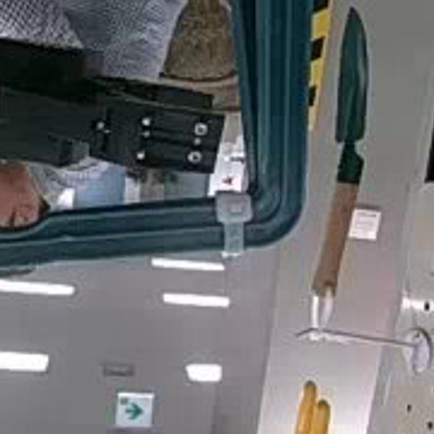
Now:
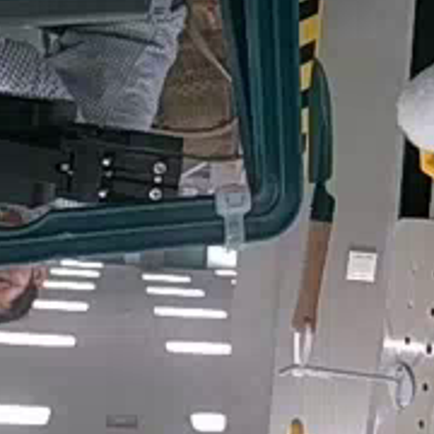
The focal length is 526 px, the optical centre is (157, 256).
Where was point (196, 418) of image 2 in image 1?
[192, 368]
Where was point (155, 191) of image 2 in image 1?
[194, 154]
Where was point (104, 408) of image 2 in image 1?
[102, 357]
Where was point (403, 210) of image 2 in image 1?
[431, 172]
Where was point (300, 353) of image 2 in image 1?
[318, 317]
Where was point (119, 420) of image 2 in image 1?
[116, 369]
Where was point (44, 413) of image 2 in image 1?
[43, 360]
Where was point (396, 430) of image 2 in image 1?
[409, 394]
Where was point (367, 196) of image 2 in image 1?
[374, 152]
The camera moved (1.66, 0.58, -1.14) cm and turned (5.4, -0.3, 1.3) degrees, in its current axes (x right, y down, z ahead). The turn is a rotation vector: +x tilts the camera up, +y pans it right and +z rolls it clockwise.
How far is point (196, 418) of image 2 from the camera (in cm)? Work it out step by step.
Match in image 1: (192, 368)
Lens distortion: small
With the camera's turn undone = (192, 368) rotated by (-5.4, 0.3, -1.3) degrees = (199, 420)
Shift in x = 199 − 196 = 3 px, too small to triangulate
Estimated depth ≈ 325.5 cm
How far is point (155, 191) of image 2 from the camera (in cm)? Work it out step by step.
Match in image 1: (194, 154)
Lens distortion: small
With the camera's turn undone = (194, 154) rotated by (-5.4, 0.3, -1.3) degrees = (195, 204)
Shift in x = 195 − 155 = 40 px
Pixels from centre = 195 − 157 = 38 px
Depth = (focal length × move right − pixels from centre × move ahead) ÷ shift = (526 × 1.66 − 38 × (-1.14)) ÷ 40 = (873.16 − (-43.32)) ÷ 40 = 916.48 ÷ 40 = 22.9 cm
